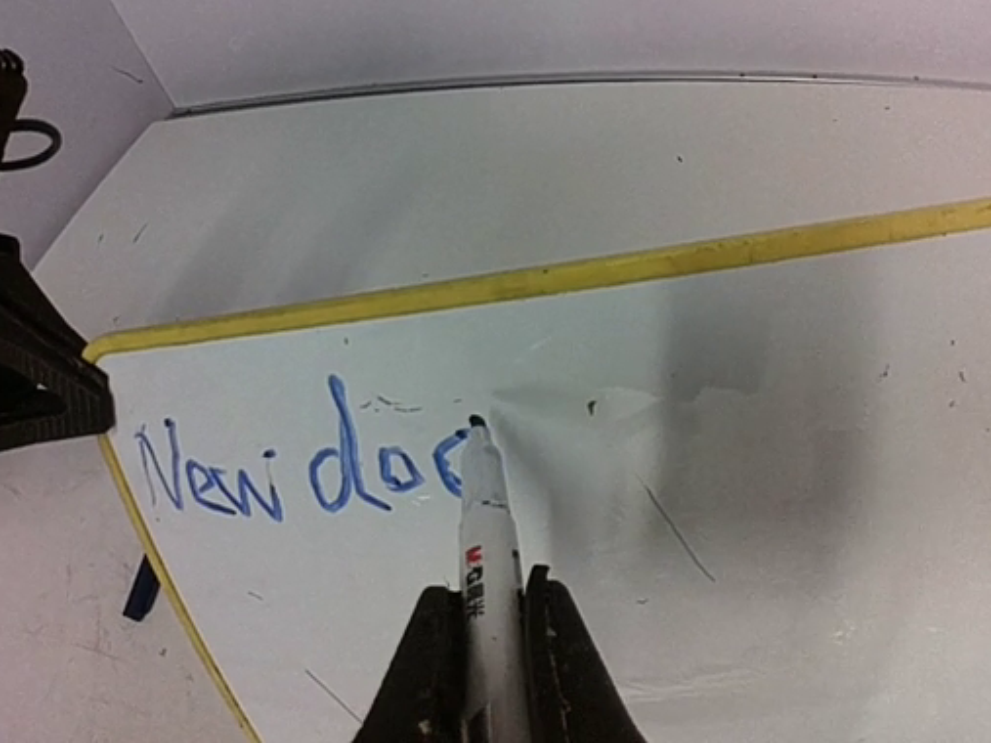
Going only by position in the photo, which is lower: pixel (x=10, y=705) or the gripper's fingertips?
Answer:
Pixel (x=10, y=705)
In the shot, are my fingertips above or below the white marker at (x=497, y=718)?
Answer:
Above
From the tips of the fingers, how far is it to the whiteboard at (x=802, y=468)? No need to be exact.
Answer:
3 in
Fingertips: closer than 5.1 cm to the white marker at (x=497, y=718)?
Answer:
Yes
